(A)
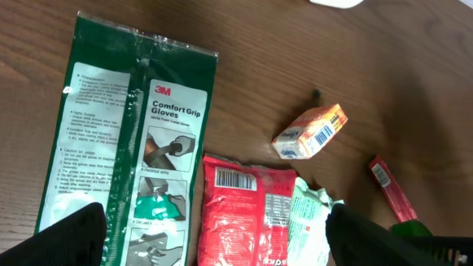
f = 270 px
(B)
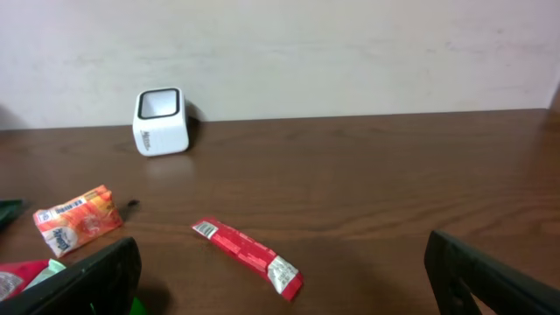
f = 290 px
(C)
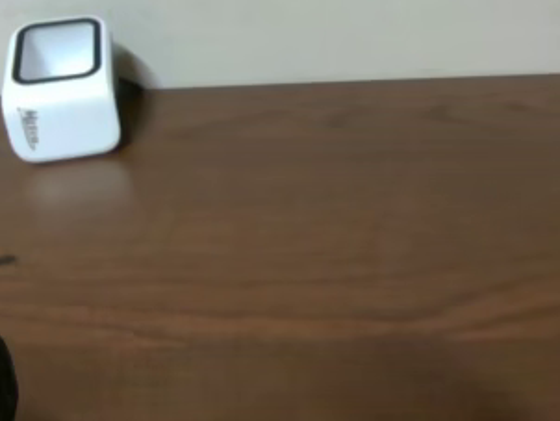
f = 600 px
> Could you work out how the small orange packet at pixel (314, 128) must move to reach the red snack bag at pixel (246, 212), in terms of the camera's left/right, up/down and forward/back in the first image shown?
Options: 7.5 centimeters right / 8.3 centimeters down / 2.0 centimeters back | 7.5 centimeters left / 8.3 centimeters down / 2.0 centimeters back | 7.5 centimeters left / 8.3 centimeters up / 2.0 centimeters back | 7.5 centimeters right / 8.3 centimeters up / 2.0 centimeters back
7.5 centimeters left / 8.3 centimeters down / 2.0 centimeters back
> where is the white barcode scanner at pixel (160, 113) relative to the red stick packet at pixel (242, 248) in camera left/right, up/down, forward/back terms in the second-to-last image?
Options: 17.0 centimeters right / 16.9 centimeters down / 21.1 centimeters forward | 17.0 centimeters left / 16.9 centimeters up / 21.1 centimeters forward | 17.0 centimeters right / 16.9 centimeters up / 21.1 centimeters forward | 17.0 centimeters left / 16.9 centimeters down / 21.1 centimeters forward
17.0 centimeters left / 16.9 centimeters up / 21.1 centimeters forward
